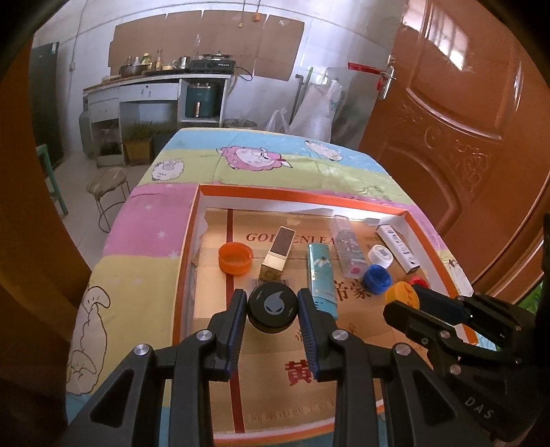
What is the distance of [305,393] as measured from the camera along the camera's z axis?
122mm

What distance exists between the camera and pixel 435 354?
0.254 feet

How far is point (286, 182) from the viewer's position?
31.7cm

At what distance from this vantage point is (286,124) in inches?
46.08

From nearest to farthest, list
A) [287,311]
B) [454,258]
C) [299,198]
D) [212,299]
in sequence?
1. [287,311]
2. [212,299]
3. [299,198]
4. [454,258]

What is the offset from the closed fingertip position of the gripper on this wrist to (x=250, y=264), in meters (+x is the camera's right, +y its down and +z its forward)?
(-0.019, -0.014, 0.048)

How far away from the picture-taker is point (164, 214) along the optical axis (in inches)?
8.47

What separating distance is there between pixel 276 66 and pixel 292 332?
2.040 m

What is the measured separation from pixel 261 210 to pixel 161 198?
128 millimetres

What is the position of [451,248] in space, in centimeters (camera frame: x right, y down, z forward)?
(56.1, 2.5, 48.6)

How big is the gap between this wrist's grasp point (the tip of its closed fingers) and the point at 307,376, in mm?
71

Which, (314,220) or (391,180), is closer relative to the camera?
(314,220)

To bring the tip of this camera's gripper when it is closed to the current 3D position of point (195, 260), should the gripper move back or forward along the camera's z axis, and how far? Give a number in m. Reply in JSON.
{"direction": "forward", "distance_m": 0.048}

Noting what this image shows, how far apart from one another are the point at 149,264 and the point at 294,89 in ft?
6.577

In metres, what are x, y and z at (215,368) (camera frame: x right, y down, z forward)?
(-0.021, 0.047, 0.065)

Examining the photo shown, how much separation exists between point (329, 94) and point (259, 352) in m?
1.415

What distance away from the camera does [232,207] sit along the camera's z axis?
23.9 cm

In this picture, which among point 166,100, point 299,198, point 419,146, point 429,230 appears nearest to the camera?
point 299,198

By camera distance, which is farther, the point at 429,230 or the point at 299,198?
the point at 429,230

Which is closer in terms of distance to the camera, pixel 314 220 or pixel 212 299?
pixel 212 299

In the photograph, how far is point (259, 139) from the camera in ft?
1.423

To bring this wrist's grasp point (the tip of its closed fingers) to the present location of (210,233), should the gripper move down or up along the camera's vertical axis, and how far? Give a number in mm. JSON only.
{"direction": "up", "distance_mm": 42}

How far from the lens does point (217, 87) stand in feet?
3.935

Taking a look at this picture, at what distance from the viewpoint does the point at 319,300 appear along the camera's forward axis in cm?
16.2

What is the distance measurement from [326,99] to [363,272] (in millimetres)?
1313

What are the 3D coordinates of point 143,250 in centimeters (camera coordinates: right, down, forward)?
(-12.5, 1.0, 17.6)

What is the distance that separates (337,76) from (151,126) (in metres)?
1.750
